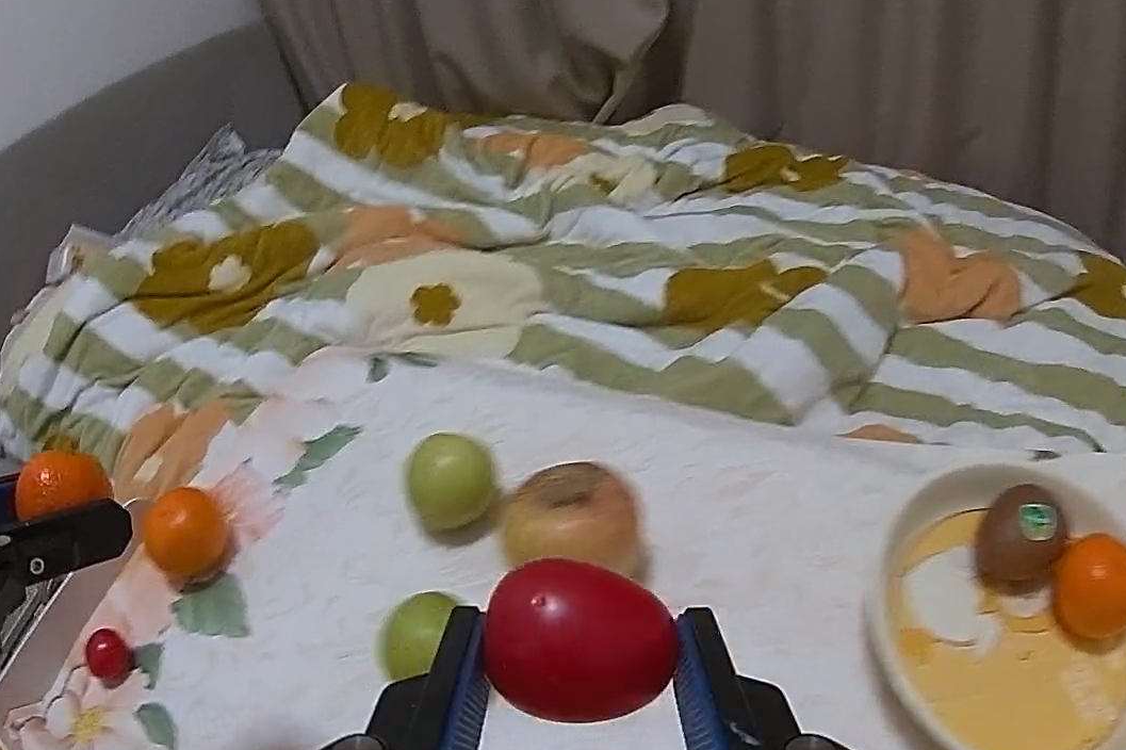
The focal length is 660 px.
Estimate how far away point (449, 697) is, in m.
0.087
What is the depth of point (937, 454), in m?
0.402
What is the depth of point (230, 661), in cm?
32.8
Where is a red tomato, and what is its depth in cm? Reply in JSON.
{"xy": [577, 642], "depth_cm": 10.6}
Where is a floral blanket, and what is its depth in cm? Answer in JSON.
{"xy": [684, 258], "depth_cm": 85.7}
